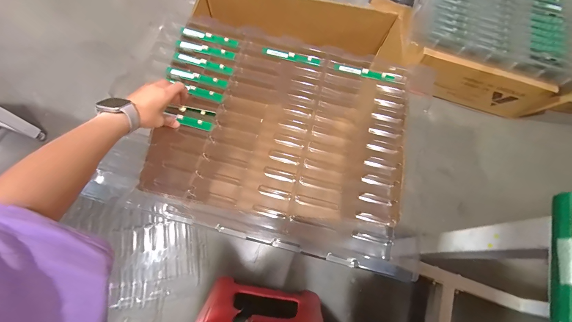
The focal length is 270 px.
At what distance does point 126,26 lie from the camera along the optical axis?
141.5 centimetres

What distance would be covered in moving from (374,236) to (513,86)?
39.81 inches

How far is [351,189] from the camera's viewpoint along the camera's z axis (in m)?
0.54

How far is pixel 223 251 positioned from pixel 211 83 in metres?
0.64

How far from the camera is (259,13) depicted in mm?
754

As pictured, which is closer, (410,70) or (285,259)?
(285,259)

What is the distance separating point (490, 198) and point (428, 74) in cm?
59.5

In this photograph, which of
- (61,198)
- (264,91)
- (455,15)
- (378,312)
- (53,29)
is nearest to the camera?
(61,198)

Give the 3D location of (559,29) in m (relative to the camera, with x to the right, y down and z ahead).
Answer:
(1.042, -0.499, 1.032)

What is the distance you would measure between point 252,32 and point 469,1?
97.6 cm

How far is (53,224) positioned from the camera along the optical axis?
252mm

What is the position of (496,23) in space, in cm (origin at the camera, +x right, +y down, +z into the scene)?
(82.2, -53.5, 105.9)

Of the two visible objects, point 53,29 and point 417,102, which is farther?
point 53,29

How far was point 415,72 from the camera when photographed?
3.655ft

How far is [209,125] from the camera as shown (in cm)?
57.0

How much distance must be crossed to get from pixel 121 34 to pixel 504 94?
182.1 cm

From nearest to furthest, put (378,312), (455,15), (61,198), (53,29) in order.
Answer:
1. (61,198)
2. (378,312)
3. (455,15)
4. (53,29)

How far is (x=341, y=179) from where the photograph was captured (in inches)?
21.51

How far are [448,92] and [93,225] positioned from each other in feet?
4.91

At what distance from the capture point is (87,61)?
4.405 ft

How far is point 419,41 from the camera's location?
106.7cm

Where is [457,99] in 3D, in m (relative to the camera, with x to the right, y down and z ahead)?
(0.739, -0.264, 1.171)
